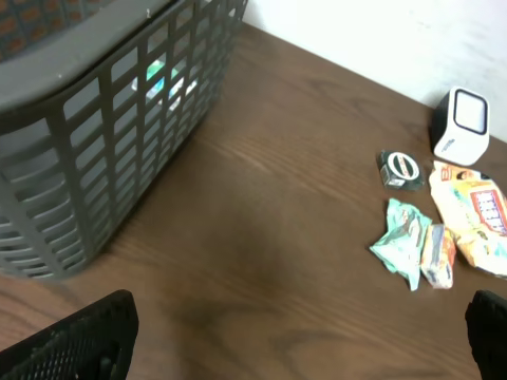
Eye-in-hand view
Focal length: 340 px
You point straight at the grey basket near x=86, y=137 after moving 12 centimeters to the left and 1 centimeter up.
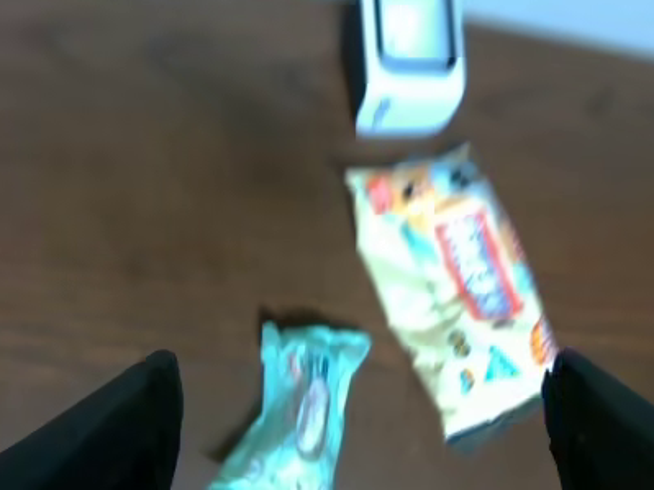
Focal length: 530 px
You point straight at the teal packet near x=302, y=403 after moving 3 centimeters to the left and 19 centimeters down.
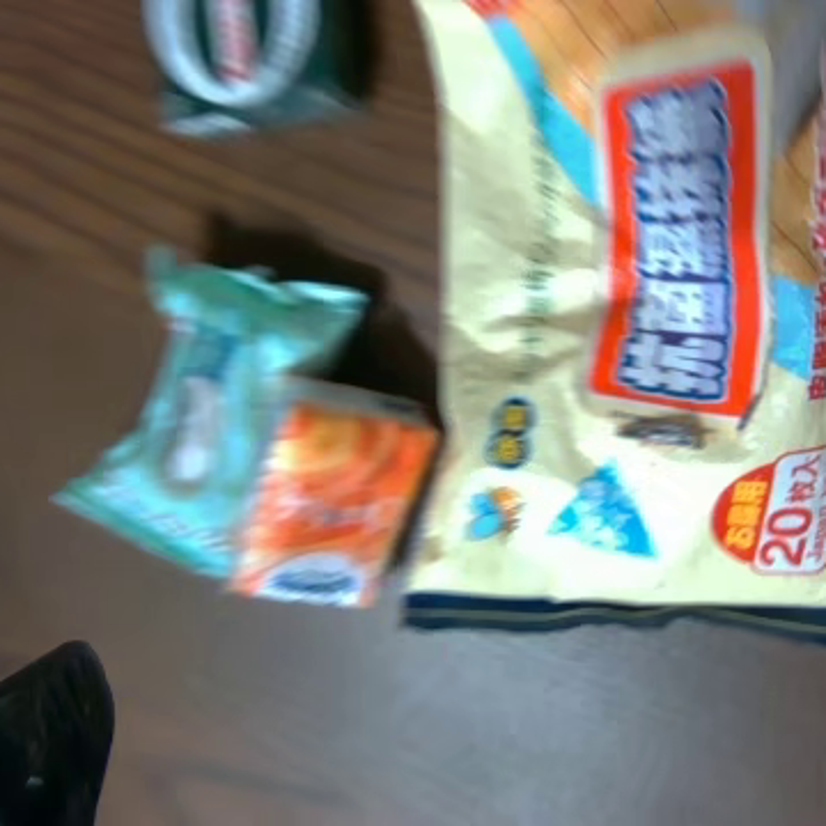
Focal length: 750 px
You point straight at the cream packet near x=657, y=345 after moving 5 centimeters to the right and 1 centimeter up.
